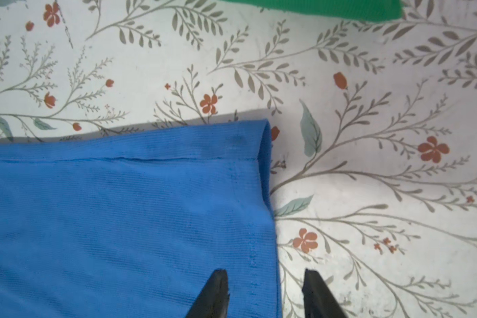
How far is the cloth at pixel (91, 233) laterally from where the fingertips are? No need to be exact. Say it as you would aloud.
Left by five inches.
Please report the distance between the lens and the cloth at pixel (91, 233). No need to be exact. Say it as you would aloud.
Seven inches.
